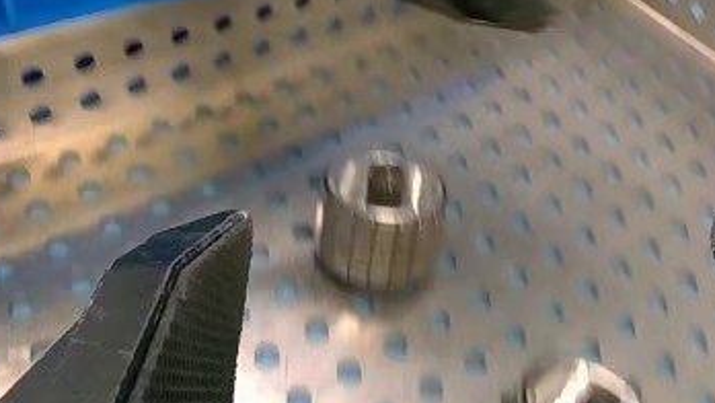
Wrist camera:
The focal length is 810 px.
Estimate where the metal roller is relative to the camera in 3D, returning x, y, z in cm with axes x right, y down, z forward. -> (-0.2, 1.7, 20.7)
